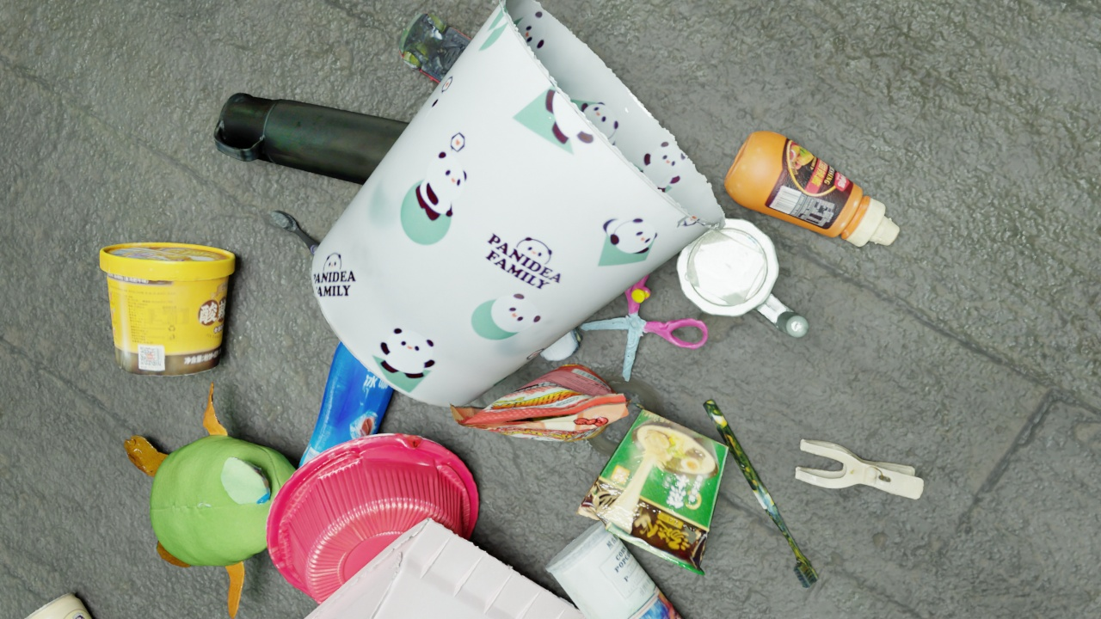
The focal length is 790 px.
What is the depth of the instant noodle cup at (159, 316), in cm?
77.4
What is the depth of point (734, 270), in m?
0.619
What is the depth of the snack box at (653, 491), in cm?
68.3
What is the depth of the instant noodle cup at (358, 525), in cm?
70.4
